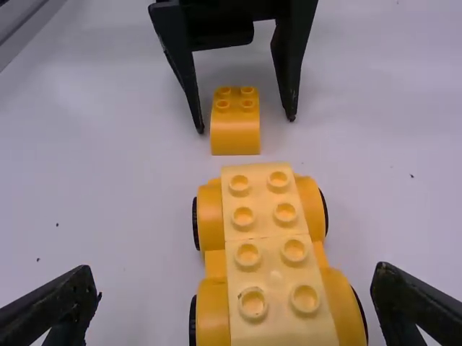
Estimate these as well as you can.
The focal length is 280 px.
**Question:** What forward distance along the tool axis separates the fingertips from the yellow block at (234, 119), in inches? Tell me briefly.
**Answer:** 4.2 inches ahead.

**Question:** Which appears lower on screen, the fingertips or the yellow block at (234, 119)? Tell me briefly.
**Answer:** In the picture, the fingertips appear lower than the yellow block at (234, 119).

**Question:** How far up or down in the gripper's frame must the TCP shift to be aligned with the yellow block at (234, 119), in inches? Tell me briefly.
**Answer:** It's 1.1 inches up.

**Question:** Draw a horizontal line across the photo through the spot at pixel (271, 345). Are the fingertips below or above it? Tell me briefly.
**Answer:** The fingertips appear above the spot at pixel (271, 345) in the photo.

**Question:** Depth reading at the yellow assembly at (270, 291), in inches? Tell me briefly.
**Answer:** Roughly 3.6 inches.

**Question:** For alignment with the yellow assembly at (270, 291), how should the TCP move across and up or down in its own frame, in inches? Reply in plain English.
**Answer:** 0.5 inches to the right and 0.0 inches down, then it's aligned.

